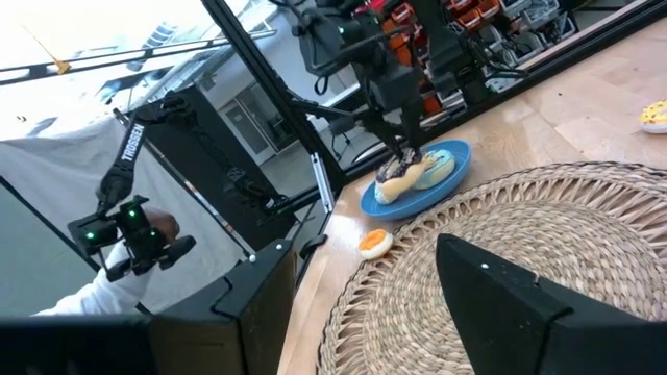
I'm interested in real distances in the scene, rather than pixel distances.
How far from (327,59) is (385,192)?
0.749 ft

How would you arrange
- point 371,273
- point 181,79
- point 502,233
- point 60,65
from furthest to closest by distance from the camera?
1. point 181,79
2. point 60,65
3. point 371,273
4. point 502,233

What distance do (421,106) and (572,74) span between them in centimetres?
33.2

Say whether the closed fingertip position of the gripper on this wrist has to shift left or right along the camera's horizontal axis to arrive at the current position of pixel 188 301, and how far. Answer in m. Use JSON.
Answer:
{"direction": "left", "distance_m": 0.038}

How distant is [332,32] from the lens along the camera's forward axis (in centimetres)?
37.7

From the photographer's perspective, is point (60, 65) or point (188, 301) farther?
point (60, 65)

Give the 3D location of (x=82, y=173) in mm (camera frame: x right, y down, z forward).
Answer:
(-1551, -119, 2041)

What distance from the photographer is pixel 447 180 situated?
501 millimetres

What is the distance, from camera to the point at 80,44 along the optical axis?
121.78 inches

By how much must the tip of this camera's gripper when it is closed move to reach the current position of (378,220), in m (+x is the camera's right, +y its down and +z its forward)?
(0.060, 0.027, 0.447)

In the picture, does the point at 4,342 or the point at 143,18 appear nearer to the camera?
the point at 4,342

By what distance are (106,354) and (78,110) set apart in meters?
3.89

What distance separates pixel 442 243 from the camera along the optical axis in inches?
4.03

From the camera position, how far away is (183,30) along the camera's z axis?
12.587 ft

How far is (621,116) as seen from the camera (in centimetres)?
39.8

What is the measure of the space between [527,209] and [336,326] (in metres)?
0.24

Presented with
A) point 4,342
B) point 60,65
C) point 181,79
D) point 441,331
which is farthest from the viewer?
point 181,79

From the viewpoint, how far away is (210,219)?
262.4 cm

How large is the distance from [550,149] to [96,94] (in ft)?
12.94

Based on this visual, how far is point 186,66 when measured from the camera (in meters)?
4.23

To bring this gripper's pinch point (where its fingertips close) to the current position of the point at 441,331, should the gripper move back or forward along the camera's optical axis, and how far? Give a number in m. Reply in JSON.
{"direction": "forward", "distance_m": 0.180}

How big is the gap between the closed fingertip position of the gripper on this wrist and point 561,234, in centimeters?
27.2

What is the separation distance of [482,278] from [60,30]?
4.03 metres

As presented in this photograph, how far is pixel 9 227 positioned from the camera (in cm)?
164.6

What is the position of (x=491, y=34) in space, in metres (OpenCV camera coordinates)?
(0.929, -0.944, 1.995)

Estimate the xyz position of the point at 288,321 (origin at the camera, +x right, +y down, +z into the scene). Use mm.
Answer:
(-13, 35, 93)

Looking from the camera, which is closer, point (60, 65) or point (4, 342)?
point (4, 342)
